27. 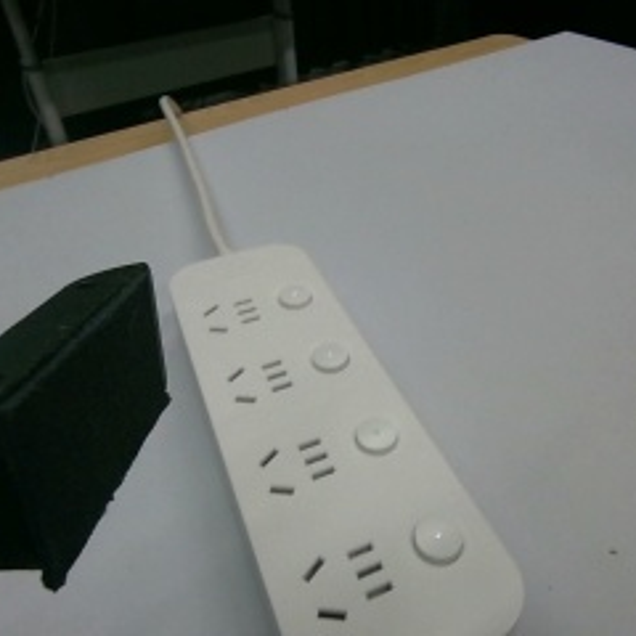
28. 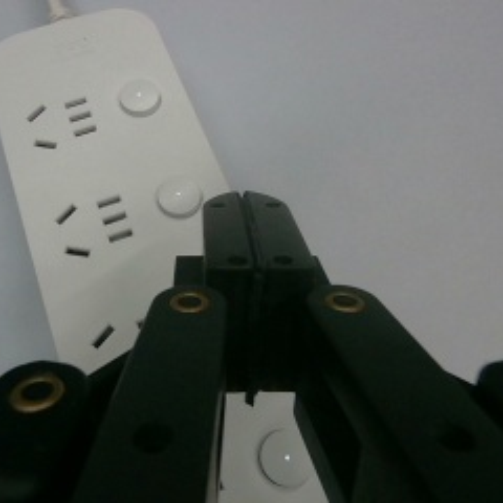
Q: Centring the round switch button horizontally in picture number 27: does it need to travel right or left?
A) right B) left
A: B
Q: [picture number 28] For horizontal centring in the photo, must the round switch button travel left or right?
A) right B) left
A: A
